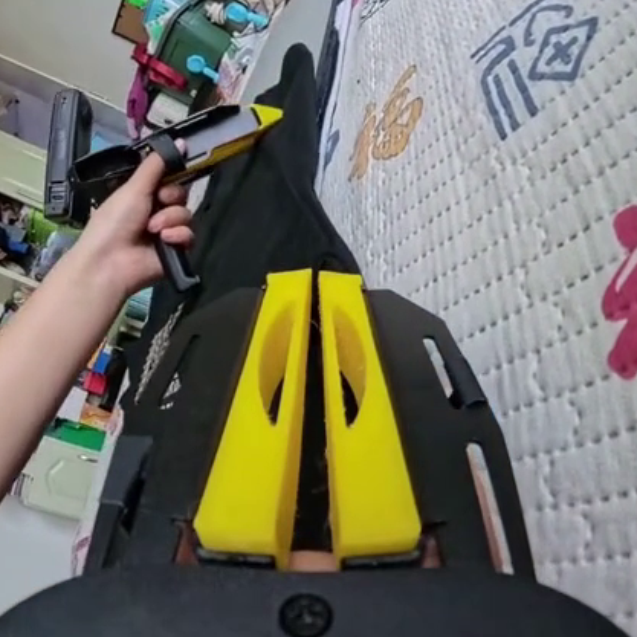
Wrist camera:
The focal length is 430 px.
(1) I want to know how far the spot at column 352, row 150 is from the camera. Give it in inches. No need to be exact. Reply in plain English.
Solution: The spot at column 352, row 150 has a depth from the camera of 11 inches.
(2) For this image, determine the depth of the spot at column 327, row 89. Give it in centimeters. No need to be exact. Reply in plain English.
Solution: From the lens, the spot at column 327, row 89 is about 35 centimeters away.
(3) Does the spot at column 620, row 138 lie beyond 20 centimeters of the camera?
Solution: Nope.
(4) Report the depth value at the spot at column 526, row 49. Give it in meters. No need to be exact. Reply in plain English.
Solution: In camera coordinates, the spot at column 526, row 49 has a depth of 0.15 meters.
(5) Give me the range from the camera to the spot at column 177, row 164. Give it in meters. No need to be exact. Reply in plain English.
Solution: The distance between the lens and the spot at column 177, row 164 is 0.30 meters.
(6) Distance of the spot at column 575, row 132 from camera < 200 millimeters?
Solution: Yep.
